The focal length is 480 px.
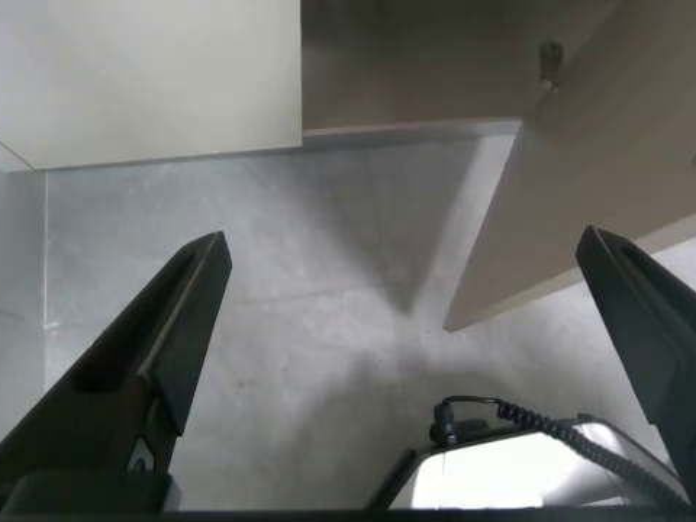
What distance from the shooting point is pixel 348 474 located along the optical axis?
72.4cm

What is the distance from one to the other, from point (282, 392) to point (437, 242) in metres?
0.377

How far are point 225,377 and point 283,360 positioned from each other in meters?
0.095

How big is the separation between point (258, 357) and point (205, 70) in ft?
1.441

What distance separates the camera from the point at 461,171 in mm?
892

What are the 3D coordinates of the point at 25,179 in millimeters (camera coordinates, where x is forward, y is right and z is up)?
(734, -495, 126)

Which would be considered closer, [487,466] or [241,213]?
[487,466]

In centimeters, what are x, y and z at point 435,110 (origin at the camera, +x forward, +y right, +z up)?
(76.1, 14.3, 24.5)

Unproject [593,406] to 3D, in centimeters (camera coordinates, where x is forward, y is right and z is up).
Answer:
(78.5, 42.7, -25.4)

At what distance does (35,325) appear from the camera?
0.738 meters

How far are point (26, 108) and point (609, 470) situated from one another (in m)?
0.807

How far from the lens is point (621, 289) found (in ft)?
0.359

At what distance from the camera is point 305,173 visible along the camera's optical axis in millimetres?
850

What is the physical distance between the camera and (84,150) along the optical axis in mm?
655

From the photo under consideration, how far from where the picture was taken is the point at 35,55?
487mm

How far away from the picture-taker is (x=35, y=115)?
57.5 centimetres

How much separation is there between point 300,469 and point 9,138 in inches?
23.95

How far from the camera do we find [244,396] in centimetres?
75.0

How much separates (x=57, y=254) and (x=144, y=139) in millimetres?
281

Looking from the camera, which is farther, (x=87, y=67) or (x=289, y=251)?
(x=289, y=251)

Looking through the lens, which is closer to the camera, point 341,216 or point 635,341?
point 635,341

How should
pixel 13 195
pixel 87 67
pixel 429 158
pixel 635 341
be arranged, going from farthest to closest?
pixel 429 158 > pixel 13 195 > pixel 87 67 > pixel 635 341

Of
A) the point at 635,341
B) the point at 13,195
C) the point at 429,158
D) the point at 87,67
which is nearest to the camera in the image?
the point at 635,341
